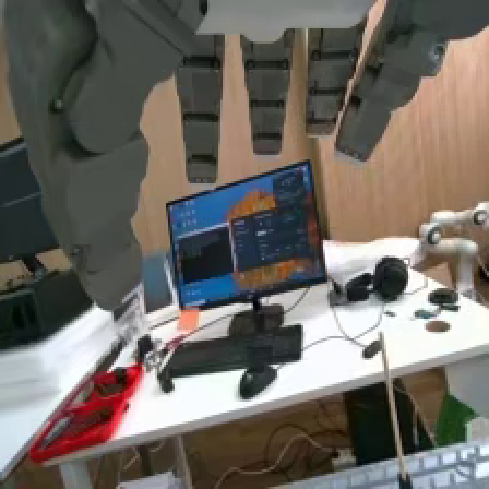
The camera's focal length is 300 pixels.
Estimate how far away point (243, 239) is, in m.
1.07
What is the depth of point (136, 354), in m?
1.09
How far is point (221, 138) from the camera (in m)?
2.67
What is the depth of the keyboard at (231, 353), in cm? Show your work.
Actual size ~ 42.8 cm
Endpoints: (168, 364), (301, 342)
Size in the image = sqrt((301 - 168)**2 + (364 - 342)**2) = 135 px
Depth = focal length * actual size / size in the image = 300 * 42.8 / 135 = 95.1 cm
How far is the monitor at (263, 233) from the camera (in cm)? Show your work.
Actual size ~ 52.9 cm
Endpoints: (173, 248), (317, 225)
Size in the image = sqrt((317 - 173)**2 + (248 - 225)**2) = 146 px
Depth = focal length * actual size / size in the image = 300 * 52.9 / 146 = 108.7 cm
